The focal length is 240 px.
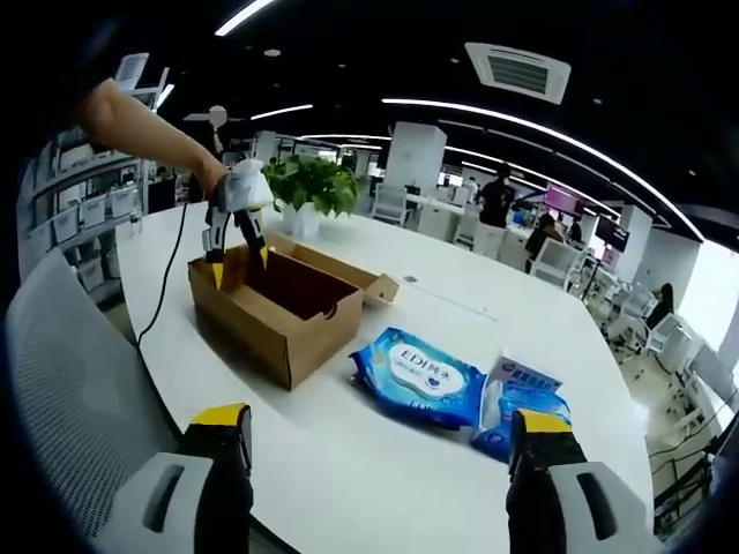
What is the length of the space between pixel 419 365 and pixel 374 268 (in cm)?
40.6

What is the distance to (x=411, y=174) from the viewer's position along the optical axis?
5.07 m

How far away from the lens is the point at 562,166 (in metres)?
4.12

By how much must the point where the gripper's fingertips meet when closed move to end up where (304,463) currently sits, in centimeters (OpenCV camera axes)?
(-8.9, 11.4, 7.0)

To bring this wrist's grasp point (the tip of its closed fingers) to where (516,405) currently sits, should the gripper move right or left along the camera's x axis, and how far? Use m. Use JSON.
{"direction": "right", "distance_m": 0.151}

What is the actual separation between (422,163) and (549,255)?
3.92 meters

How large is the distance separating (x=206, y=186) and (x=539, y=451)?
44.2 centimetres

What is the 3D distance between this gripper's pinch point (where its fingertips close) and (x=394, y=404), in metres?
0.16

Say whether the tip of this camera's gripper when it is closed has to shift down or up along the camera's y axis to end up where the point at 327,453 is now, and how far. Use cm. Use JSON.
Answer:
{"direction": "down", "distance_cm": 10.9}

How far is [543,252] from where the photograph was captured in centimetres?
212.7

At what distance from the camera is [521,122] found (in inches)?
108.22

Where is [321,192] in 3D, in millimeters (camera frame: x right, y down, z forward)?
(-192, -343, 731)

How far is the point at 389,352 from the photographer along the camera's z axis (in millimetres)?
329

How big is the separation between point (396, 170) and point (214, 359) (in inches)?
224.29

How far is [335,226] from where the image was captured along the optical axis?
1028mm

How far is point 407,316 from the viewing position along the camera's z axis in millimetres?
485

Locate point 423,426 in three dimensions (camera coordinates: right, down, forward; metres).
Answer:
(0.052, 0.159, 0.266)

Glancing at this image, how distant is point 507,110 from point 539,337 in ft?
13.44

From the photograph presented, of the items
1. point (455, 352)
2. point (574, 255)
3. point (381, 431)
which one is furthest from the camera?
point (574, 255)

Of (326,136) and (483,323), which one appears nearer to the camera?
(483,323)

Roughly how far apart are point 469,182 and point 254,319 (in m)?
5.99

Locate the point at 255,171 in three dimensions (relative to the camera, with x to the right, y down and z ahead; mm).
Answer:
(-170, -171, 270)

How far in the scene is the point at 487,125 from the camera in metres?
3.80

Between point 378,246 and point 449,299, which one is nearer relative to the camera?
point 449,299

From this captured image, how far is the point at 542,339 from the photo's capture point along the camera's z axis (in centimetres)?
49.8

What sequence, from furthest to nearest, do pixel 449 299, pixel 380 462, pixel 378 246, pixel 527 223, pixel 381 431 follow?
pixel 527 223 > pixel 378 246 > pixel 449 299 > pixel 381 431 > pixel 380 462

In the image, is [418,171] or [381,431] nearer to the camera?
[381,431]
